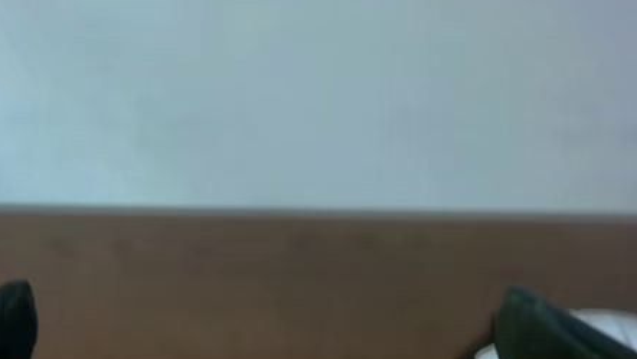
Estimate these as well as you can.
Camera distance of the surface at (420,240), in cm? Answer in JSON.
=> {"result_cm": 65.5}
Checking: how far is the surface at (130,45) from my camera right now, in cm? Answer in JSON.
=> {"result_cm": 59.7}
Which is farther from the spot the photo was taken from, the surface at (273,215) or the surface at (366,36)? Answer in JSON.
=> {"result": "surface at (273,215)"}
